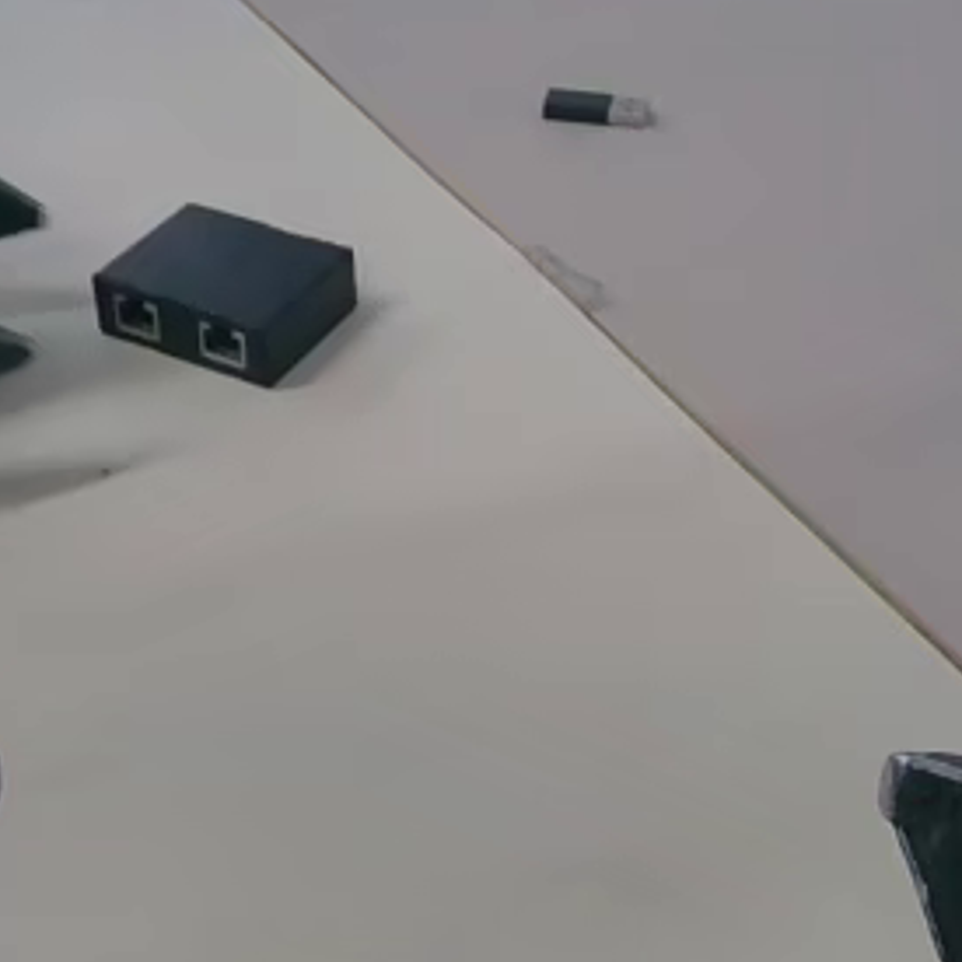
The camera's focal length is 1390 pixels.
What's the depth of the box in this frame? Tell me briefly. -> That's 13.8 inches.
How broad is the box? Tell me briefly. -> My estimate is 2.4 inches.
